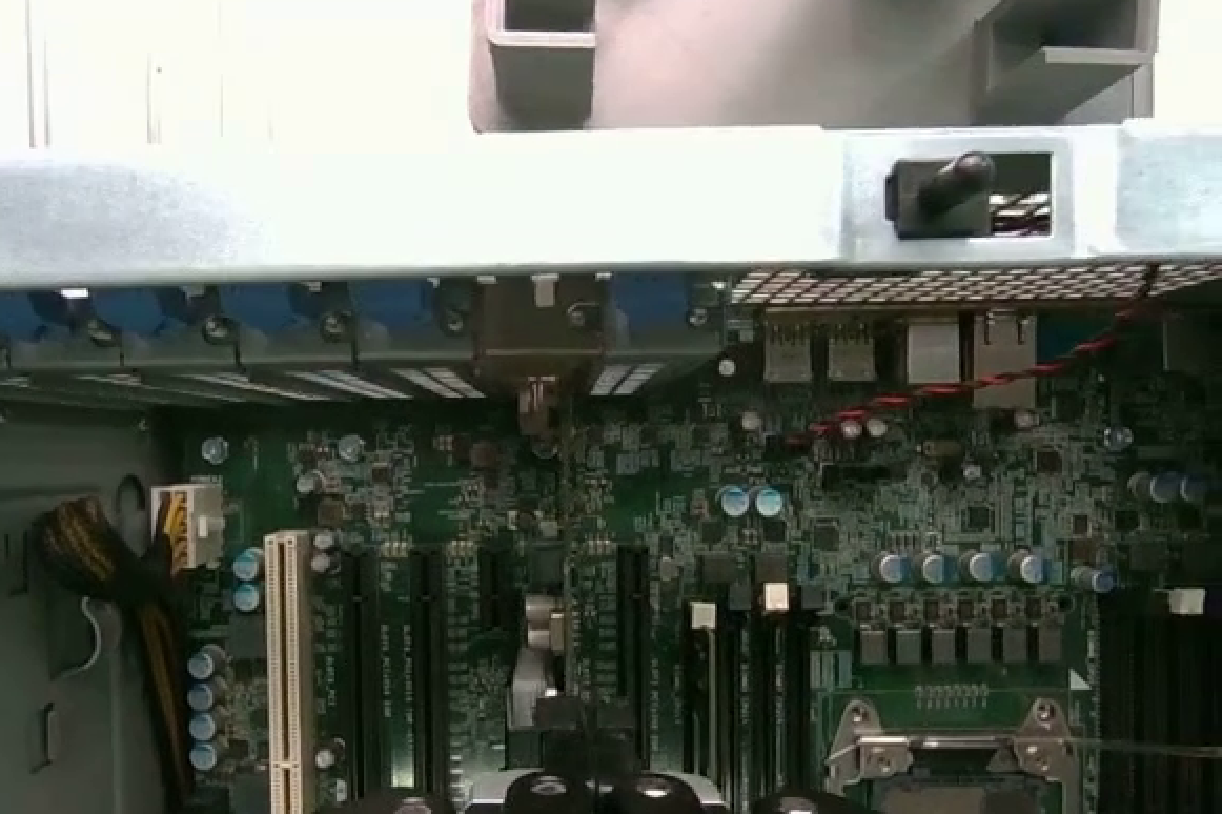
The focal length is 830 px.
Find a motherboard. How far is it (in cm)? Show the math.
Pixel: (878, 604)
Endpoints: (190, 597), (1149, 609)
Span in the image = sqrt((1149 - 190)^2 + (609 - 597)^2) = 959 px
Real span ≈ 28.2 cm
Depth = focal length * real span / span in the image = 830 * 28.2 / 959 = 24.4 cm
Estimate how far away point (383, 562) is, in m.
0.251
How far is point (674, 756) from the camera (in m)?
0.247
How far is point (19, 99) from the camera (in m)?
0.268
